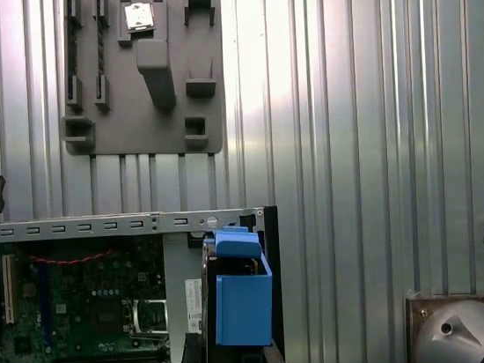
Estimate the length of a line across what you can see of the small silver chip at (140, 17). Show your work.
Physical span ≈ 3.5 cm
Edge pixels: (126, 17), (153, 17)
Apparent span = 153 - 126 = 27 px
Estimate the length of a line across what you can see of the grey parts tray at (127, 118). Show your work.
Physical span ≈ 20.0 cm
Edge pixels: (66, 77), (222, 77)
Apparent span = 222 - 66 = 156 px
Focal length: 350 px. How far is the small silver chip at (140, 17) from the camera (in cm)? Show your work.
Distance = focal length * physical span / apparent span = 350 * 3.5 / 27 = 45.4 cm
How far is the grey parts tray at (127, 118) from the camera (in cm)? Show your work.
Distance = focal length * physical span / apparent span = 350 * 20.0 / 156 = 44.9 cm
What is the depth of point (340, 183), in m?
0.475
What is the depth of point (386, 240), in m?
0.478
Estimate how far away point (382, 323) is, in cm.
47.8
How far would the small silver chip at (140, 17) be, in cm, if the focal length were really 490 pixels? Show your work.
Distance = focal length * physical span / apparent span = 490 * 3.5 / 27 = 63.5 cm
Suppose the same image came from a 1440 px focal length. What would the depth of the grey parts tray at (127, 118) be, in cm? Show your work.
Distance = focal length * physical span / apparent span = 1440 * 20.0 / 156 = 184.6 cm
